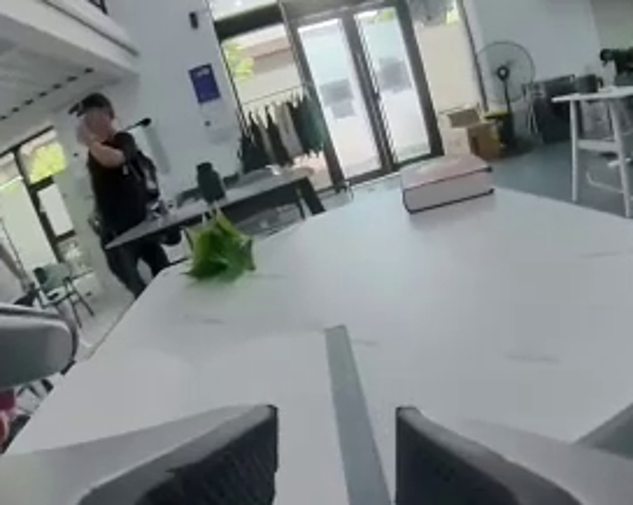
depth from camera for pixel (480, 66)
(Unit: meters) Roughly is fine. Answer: 4.34 m.
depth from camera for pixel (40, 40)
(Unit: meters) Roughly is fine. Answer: 2.06 m.
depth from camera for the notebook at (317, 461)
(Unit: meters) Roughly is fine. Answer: 0.21 m.
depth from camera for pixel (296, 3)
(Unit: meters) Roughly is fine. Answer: 3.97 m.
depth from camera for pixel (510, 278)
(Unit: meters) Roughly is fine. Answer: 0.32 m.
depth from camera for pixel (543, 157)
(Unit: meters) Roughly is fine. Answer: 3.53 m.
